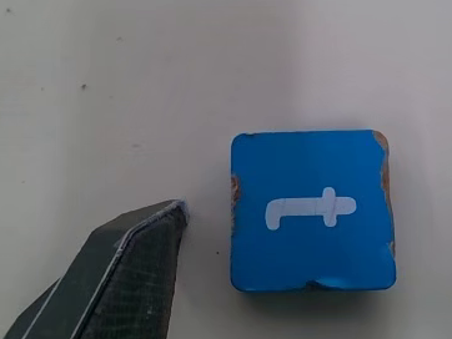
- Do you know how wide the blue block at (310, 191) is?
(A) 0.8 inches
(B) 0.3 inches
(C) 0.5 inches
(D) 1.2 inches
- D
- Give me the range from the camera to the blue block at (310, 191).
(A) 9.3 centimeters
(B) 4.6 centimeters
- A
